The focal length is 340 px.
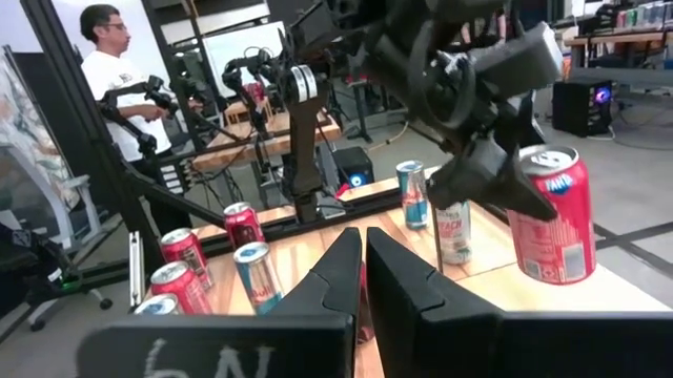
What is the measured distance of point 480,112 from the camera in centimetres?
26.8

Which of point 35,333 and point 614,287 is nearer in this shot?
point 614,287

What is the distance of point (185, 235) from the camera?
0.619 meters

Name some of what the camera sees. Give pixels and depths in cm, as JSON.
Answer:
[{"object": "red can", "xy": [575, 221], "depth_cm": 27.4}]

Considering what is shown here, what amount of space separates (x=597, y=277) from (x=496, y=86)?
32.1 centimetres

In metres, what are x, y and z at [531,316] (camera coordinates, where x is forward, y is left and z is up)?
(0.036, -0.021, -0.014)

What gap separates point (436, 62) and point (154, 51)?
80.48 inches

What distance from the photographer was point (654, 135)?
2.686 m

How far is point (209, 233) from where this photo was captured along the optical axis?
87.6 centimetres

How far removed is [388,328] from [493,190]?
0.202m

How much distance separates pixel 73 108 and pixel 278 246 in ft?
1.527

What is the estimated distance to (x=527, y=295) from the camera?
1.392 ft

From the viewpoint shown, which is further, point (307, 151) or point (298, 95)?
point (307, 151)

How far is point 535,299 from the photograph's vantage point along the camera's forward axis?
0.415 metres

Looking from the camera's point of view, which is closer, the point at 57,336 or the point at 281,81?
the point at 281,81

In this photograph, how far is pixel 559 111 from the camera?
3.103 meters

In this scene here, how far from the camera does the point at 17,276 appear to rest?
77.6 centimetres

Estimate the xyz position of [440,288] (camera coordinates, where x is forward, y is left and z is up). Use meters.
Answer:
(0.067, -0.021, -0.020)
